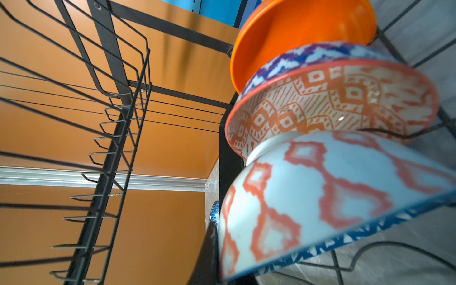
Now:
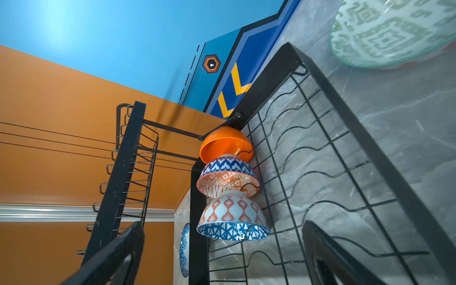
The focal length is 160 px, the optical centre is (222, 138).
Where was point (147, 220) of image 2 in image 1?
[176, 189]
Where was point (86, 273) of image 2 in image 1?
on the gripper
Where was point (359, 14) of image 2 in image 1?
out of view
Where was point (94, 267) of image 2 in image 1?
on the gripper
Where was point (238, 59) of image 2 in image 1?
out of view
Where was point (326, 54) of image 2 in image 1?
out of view
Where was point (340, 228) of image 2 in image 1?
out of view
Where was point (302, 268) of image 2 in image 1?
out of view
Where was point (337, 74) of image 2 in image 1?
out of view
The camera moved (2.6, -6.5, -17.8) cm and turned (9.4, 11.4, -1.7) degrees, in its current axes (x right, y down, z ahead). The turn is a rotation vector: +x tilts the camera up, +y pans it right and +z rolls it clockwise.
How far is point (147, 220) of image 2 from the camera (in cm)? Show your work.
Match in image 1: (176, 189)
Lens distortion: small, but non-square pixels can throw off triangulation
Depth by eye ≈ 79.5 cm
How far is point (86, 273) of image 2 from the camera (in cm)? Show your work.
Match in image 1: it moves with the camera, so can't triangulate
Depth by eye ≈ 6.0 cm
